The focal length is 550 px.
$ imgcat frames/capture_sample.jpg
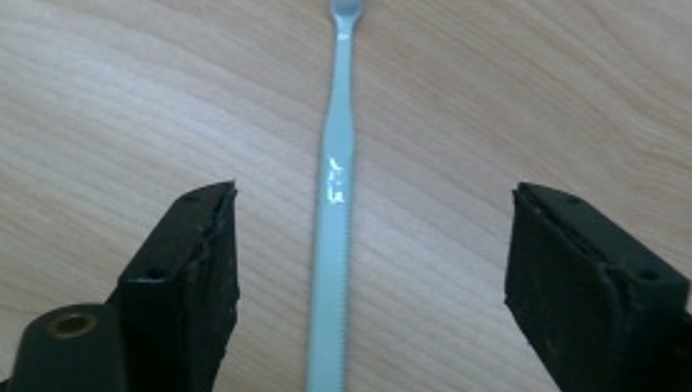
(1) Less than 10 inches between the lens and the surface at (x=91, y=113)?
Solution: yes
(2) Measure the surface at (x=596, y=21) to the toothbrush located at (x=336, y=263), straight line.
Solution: approx. 5.8 inches
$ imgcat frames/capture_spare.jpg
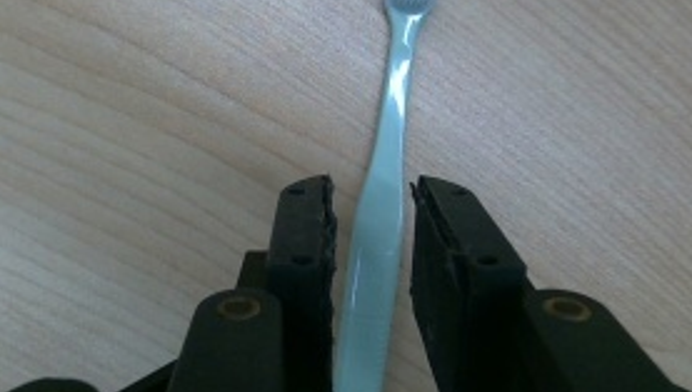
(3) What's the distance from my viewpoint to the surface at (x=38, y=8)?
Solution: approx. 5.1 inches
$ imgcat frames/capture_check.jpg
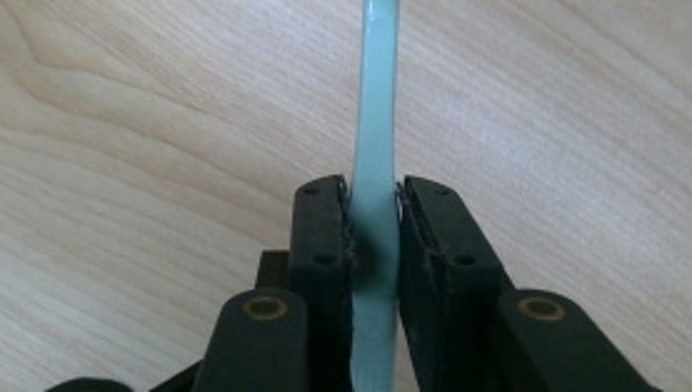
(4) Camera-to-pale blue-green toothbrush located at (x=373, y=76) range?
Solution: approx. 4.1 inches
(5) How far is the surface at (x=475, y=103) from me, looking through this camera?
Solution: approx. 6.5 inches
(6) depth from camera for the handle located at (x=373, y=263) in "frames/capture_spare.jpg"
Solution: approx. 5.4 inches
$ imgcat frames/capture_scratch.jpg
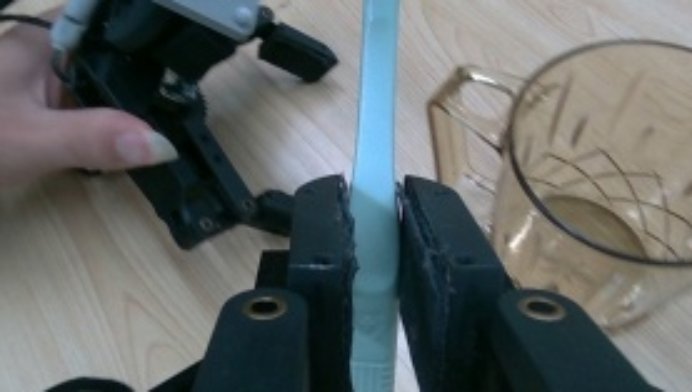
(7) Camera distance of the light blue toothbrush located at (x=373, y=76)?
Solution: approx. 4.2 inches
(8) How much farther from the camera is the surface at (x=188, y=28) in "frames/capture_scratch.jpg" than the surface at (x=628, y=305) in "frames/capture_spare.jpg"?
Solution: 1.6 inches
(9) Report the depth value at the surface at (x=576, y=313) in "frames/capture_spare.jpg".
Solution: approx. 2.8 inches
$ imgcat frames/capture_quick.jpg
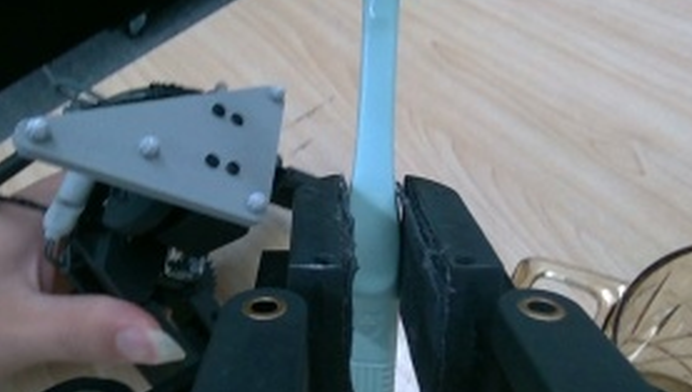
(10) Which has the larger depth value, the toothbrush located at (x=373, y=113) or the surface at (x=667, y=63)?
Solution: the surface at (x=667, y=63)
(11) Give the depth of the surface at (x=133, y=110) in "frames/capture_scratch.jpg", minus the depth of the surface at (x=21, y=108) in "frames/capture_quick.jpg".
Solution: -46.4 inches
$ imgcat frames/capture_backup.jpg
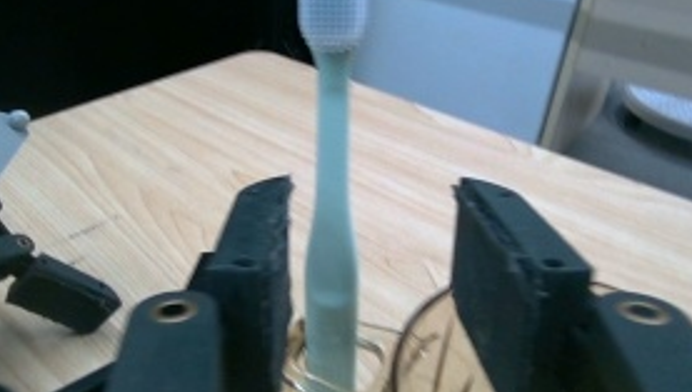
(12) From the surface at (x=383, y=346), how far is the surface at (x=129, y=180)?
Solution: approx. 7.8 inches
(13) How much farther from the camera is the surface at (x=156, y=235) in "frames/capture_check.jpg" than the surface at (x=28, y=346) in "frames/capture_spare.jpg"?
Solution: 1.3 inches
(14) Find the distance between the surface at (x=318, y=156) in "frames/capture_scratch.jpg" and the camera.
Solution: approx. 11.6 inches
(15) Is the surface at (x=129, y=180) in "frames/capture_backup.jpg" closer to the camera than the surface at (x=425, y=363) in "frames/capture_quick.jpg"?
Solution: no
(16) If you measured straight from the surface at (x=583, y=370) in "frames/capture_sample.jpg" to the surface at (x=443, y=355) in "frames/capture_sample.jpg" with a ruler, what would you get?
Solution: approx. 4.5 inches
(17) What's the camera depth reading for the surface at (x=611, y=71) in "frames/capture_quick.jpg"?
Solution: approx. 13.0 inches
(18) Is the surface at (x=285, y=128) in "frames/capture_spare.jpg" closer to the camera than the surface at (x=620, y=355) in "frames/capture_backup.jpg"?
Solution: no
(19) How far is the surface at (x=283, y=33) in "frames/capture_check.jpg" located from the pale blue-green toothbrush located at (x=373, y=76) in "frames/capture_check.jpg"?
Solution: approx. 2.9 inches
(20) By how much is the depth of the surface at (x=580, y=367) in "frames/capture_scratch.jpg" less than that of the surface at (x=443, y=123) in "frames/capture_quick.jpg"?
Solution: 10.5 inches
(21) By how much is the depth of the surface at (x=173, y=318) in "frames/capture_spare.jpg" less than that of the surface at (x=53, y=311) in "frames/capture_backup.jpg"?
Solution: 3.4 inches
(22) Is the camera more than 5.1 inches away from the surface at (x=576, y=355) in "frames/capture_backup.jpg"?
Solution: no
